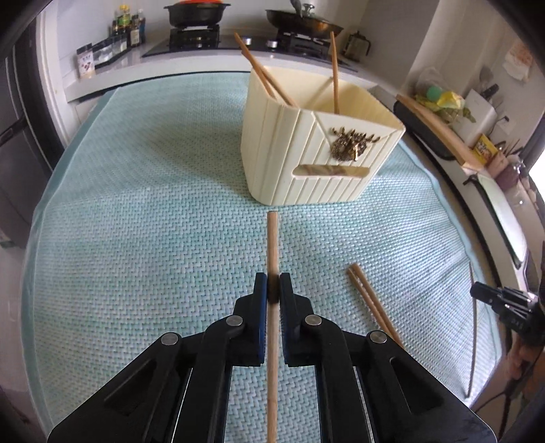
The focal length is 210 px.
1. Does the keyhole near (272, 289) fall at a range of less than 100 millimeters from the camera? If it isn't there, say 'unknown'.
unknown
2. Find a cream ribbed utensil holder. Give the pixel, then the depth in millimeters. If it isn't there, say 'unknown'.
(306, 163), 196 millimeters
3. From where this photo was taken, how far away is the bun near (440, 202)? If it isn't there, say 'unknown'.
unknown
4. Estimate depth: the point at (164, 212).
217 millimeters
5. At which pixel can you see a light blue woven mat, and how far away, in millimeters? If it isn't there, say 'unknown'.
(136, 238), 195 millimeters
